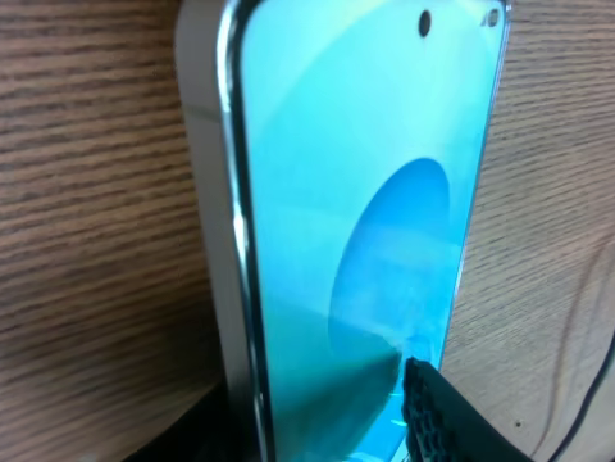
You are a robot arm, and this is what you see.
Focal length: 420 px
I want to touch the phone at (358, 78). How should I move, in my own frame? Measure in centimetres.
right by 0.3, up by 6.6, back by 0.6

